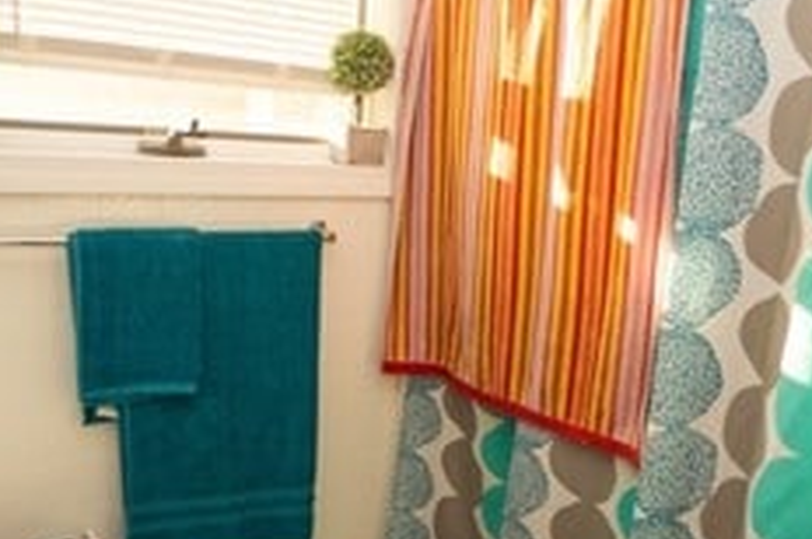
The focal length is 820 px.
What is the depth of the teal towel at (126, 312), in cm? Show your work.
Edge pixels: (121, 228), (121, 412)
True size ≈ 32.3 cm
Apparent size = 412 − 228 = 184 px
Depth = focal length × true size ÷ apparent size = 820 × 32.3 ÷ 184 = 143.9 cm
